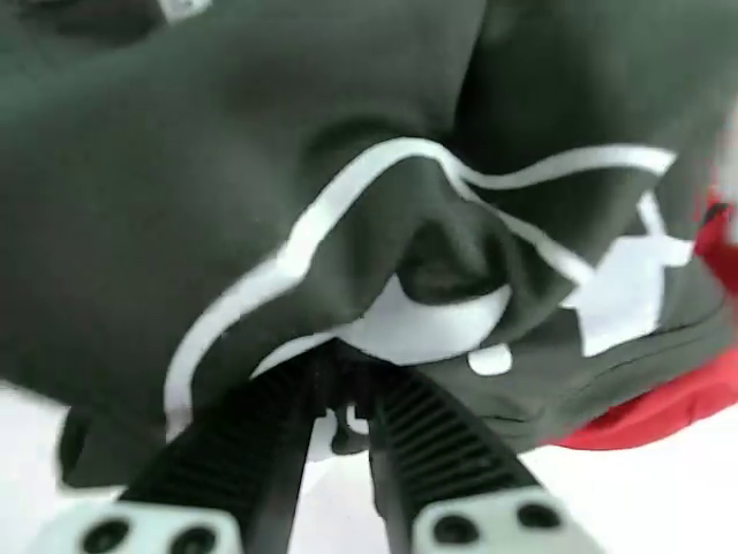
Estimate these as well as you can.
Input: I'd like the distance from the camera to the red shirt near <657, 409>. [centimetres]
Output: 16.9 cm
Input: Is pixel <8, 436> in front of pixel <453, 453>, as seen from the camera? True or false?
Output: False
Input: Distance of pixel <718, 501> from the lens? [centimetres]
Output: 22.1 cm
